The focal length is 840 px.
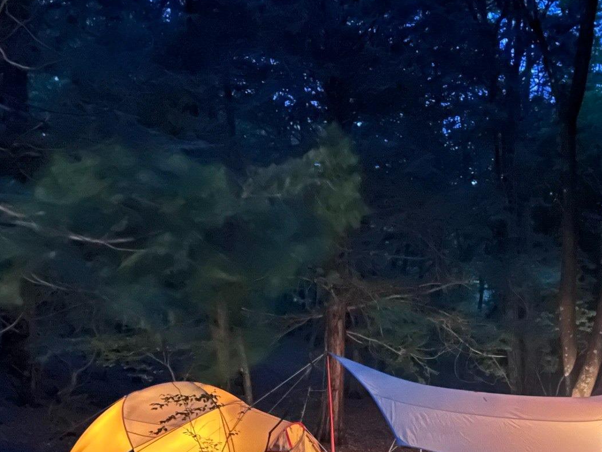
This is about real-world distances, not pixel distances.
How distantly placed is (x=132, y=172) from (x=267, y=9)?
684 cm

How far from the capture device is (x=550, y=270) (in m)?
14.9

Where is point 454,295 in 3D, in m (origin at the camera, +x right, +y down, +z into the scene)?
(3.07, 1.38, 16.66)

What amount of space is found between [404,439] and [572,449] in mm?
1721

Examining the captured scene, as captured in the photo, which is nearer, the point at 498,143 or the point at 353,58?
the point at 353,58

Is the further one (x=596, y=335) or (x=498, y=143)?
(x=498, y=143)

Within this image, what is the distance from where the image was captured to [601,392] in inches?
863

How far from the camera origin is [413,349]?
12538mm

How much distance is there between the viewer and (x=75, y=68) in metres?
7.92

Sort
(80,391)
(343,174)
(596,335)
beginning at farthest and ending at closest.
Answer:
1. (80,391)
2. (596,335)
3. (343,174)

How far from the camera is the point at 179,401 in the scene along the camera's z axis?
6.69 meters

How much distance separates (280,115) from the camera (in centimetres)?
1383

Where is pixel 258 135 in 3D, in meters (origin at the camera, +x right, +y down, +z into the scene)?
(-0.62, -1.35, 12.92)

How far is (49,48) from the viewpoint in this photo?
728 cm

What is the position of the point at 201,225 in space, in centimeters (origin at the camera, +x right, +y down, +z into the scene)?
(-74, 0, 643)

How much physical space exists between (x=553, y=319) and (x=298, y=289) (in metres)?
6.25

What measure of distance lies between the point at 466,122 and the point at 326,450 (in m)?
6.99

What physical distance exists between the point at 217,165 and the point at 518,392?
1020 cm

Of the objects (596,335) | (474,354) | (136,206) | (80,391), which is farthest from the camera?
(80,391)

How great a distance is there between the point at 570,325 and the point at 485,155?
6445 millimetres

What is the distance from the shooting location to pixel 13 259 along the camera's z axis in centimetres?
610

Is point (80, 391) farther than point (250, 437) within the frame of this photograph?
Yes

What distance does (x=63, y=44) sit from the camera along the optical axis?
8219 mm
